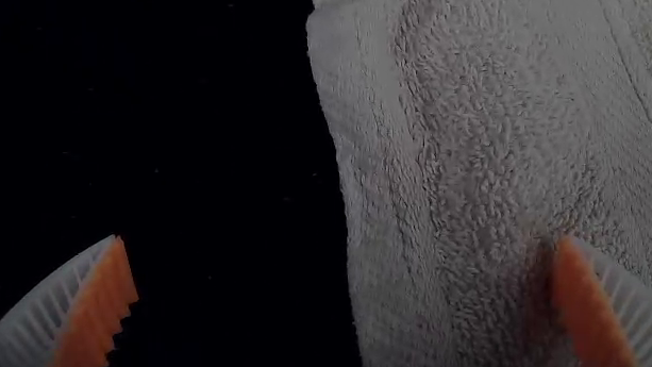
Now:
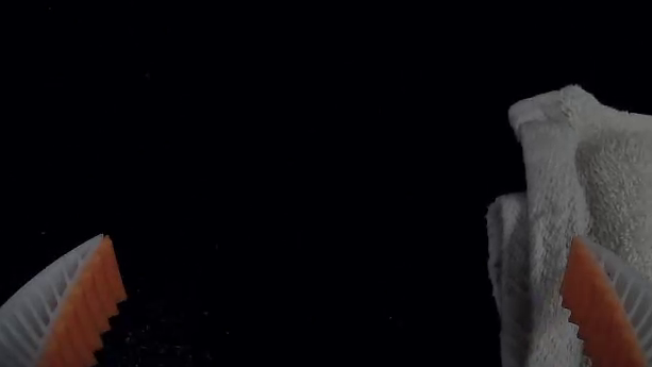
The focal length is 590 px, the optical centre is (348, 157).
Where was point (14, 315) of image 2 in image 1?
on the gripper
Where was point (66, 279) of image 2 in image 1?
on the gripper
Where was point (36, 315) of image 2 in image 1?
on the gripper
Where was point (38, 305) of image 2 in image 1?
on the gripper
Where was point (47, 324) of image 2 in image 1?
on the gripper
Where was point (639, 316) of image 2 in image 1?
on the gripper
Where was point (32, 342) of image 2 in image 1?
on the gripper
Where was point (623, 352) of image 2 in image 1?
on the gripper
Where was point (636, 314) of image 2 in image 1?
on the gripper
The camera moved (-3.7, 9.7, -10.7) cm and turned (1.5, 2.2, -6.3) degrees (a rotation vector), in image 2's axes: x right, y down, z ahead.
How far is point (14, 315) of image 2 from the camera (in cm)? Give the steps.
In image 1: it moves with the camera, so can't triangulate
Estimated depth: about 8.3 cm
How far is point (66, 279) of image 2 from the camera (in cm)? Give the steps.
In image 1: it moves with the camera, so can't triangulate
Estimated depth: about 9.6 cm
